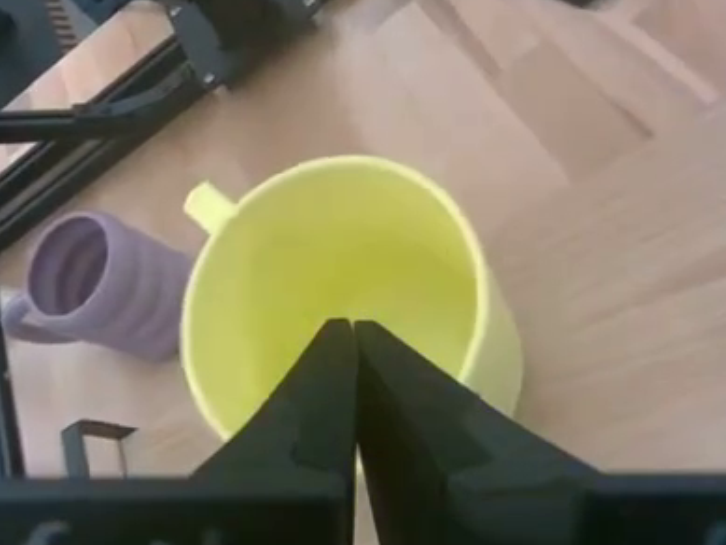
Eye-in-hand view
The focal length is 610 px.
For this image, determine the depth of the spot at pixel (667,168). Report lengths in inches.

9.3 in

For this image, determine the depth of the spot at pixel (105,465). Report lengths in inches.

10.1 in

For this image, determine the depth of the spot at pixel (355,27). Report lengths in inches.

19.9 in

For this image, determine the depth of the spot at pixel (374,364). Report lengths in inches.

3.4 in

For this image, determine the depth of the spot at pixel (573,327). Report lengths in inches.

9.0 in

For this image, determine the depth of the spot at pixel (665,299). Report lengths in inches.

8.7 in

